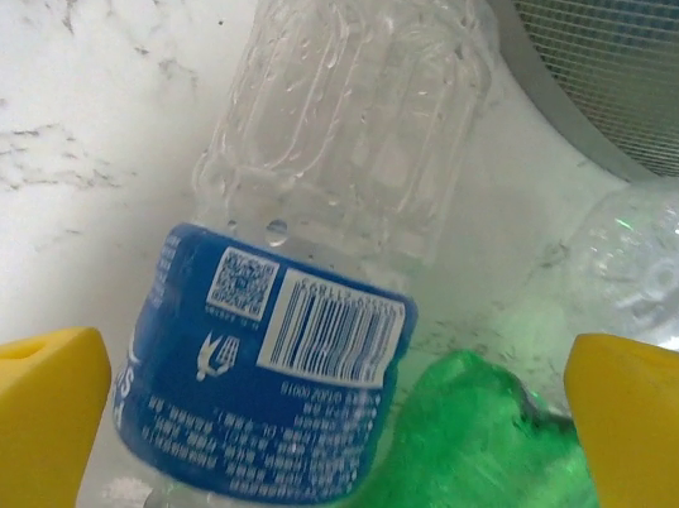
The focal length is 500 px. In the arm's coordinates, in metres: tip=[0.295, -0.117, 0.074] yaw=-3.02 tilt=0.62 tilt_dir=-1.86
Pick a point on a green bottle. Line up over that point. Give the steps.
Green bottle: at (473, 439)
Where the gripper would land: (337, 356)
Gap right in the image: about 0.039 m
Gap up in the image: about -0.026 m
Image right, in the arm's axes = (cos(yaw), sin(yaw)) = (cos(-3.02), sin(-3.02)) = (-0.993, -0.121)
Image up, in the arm's axes = (-sin(yaw), cos(yaw)) = (0.121, -0.993)
Move = gap right * image right + gap up * image up = 0.039 * (-0.993, -0.121) + (-0.026) * (0.121, -0.993) = (-0.042, 0.021) m
Goal = tip + move = (0.295, -0.117) + (-0.042, 0.021) = (0.253, -0.096) m
Length of the move = sqrt((-0.042)^2 + 0.021^2) = 0.047 m
Lined up before the move (within 0.02 m)? 0.047 >= 0.02, so no
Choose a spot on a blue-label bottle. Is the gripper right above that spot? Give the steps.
Blue-label bottle: at (310, 282)
Where the gripper would land: (337, 356)
Gap right in the image: about -0.005 m
Gap up in the image: about 0.015 m
Image right, in the arm's axes = (cos(yaw), sin(yaw)) = (cos(-3.02), sin(-3.02)) = (-0.993, -0.121)
Image up, in the arm's axes = (-sin(yaw), cos(yaw)) = (0.121, -0.993)
Move = gap right * image right + gap up * image up = -0.005 * (-0.993, -0.121) + 0.015 * (0.121, -0.993) = (0.007, -0.014) m
Goal = tip + move = (0.295, -0.117) + (0.007, -0.014) = (0.302, -0.131) m
Length of the move = sqrt(0.007^2 + (-0.014)^2) = 0.016 m
Lined up (within 0.02 m)? 0.016 < 0.02, so yes
